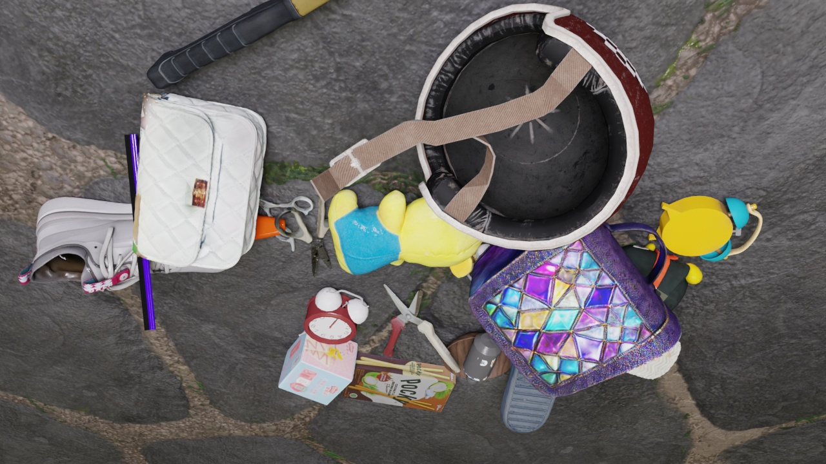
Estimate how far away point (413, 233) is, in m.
0.736
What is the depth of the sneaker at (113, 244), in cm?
79.2
